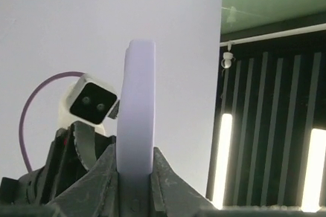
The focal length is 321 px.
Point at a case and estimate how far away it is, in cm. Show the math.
Position in the image: (136, 99)
Edge pixels: (116, 161), (153, 162)
Size in the image = √((153 − 116)² + (162 − 161)²) = 37 px
Real size ≈ 1.2 cm
Distance = focal length × real size / size in the image = 321 × 1.2 / 37 = 10.4 cm
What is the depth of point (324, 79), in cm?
200.5
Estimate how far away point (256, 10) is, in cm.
205.0
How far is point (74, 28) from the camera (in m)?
0.852
